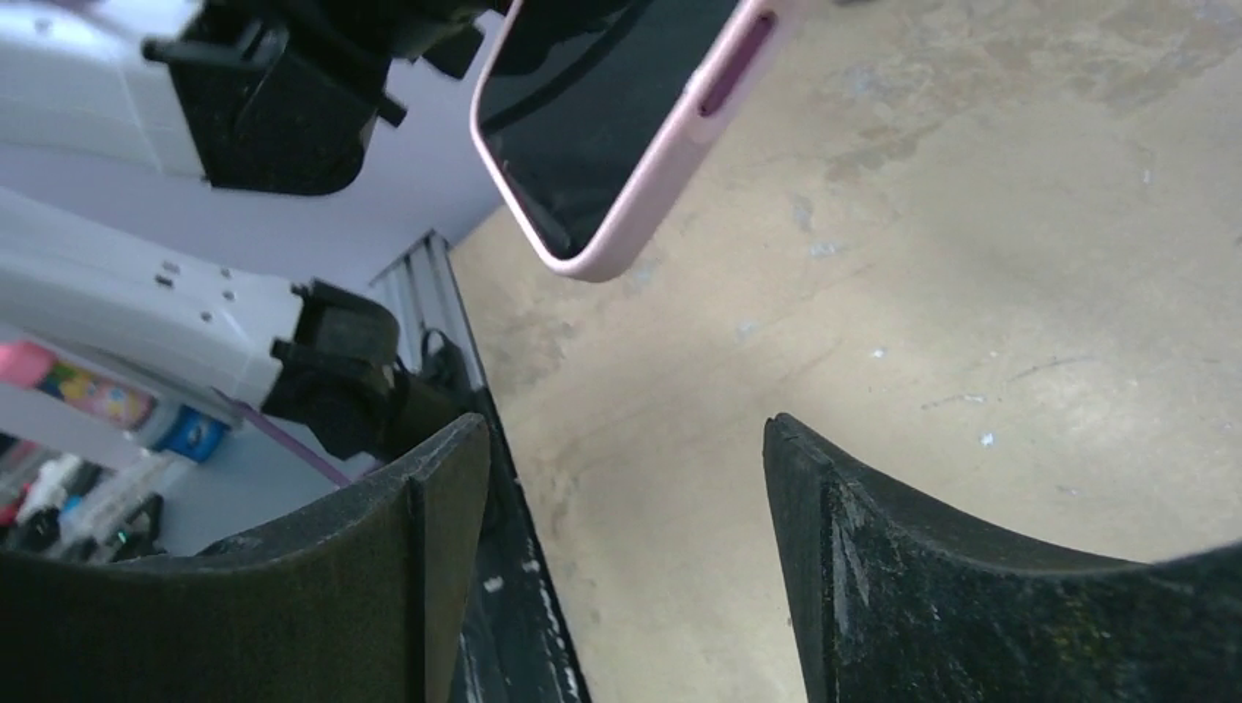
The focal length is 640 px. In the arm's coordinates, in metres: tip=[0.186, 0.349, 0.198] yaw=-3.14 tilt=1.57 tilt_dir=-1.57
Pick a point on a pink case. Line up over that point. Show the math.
Pink case: at (687, 135)
Going straight down, the gripper lands at: (857, 623)
Error right in the picture ≈ 0.044 m (as if seen from straight overhead; perspective puts the point's pixel left of the landing spot)
Error up in the picture ≈ 0.017 m
Picture right, in the arm's axes = (cos(yaw), sin(yaw)) = (cos(-3.14), sin(-3.14)) = (-1.000, -0.002)
Picture up, in the arm's axes = (-sin(yaw), cos(yaw)) = (0.002, -1.000)
Move = error right · picture right + error up · picture up = 0.044 · (-1.000, -0.002) + 0.017 · (0.002, -1.000) = (-0.044, -0.017) m
Target = tip + move = (0.186, 0.349) + (-0.044, -0.017) = (0.142, 0.332) m
Distance to move = √((-0.044)² + (-0.017)²) = 0.047 m
Already lined up (within 0.02 m)? 0.047 ≥ 0.02, so no
